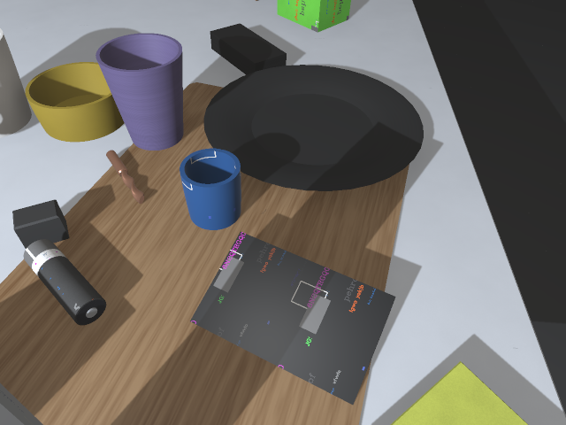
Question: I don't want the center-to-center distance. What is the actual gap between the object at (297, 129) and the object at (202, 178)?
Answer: approximately 1.6 centimeters

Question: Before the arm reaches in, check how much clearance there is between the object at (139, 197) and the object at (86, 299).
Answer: approximately 7.0 centimeters

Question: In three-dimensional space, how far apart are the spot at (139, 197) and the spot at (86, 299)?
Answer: approximately 10.9 centimeters

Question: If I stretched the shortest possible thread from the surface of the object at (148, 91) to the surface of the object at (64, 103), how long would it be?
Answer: approximately 1.2 centimeters

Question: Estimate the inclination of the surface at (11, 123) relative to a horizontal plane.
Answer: approximately 85 deg

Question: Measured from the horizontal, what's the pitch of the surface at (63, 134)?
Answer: approximately 83 deg

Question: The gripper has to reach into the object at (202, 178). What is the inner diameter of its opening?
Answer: approximately 3.8 centimeters

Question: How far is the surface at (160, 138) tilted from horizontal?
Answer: approximately 83 deg

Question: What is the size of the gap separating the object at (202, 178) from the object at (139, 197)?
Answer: approximately 3.8 centimeters

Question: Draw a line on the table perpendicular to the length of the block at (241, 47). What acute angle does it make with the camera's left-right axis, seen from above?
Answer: approximately 38 deg

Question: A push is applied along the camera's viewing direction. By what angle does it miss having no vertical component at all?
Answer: approximately 46 deg

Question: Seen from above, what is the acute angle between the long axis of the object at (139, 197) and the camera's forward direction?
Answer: approximately 37 deg

